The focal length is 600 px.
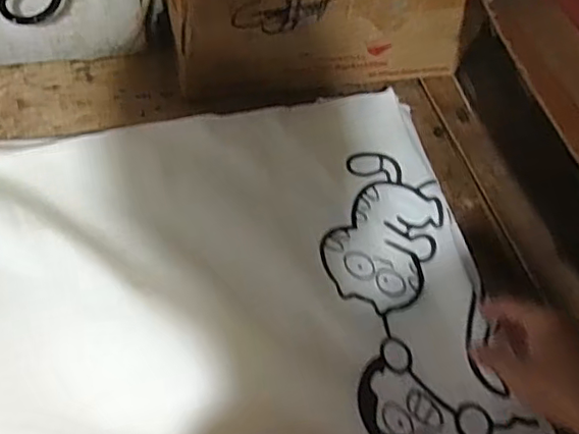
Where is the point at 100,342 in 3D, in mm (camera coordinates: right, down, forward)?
(-163, 107, 518)

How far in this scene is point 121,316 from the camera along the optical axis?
52.9 centimetres

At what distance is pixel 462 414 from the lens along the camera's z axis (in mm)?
579

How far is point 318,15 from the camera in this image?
629mm

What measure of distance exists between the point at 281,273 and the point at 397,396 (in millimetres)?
153

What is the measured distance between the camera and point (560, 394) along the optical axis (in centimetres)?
45.6

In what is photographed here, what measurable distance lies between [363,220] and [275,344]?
174 mm

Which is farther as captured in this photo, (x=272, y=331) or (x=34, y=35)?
(x=34, y=35)

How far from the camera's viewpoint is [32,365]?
50.3 centimetres

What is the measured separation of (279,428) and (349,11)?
0.43 m

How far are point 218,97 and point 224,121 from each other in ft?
0.18

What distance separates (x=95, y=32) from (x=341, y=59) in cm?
29.7

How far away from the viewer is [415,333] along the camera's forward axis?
60.5 centimetres

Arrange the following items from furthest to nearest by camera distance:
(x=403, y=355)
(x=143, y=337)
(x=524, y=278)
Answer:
(x=524, y=278) → (x=403, y=355) → (x=143, y=337)

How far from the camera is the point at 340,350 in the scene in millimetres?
578

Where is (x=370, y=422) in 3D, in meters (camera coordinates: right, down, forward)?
(0.070, 0.179, 0.555)

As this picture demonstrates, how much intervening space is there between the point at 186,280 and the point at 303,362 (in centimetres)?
13.0

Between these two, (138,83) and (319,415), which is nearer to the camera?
(319,415)

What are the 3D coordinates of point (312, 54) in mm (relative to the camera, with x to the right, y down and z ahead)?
(26, -191, 685)

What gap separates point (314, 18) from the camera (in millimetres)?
632

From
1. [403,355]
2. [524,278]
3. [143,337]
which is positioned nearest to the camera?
[143,337]

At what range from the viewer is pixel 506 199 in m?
0.70
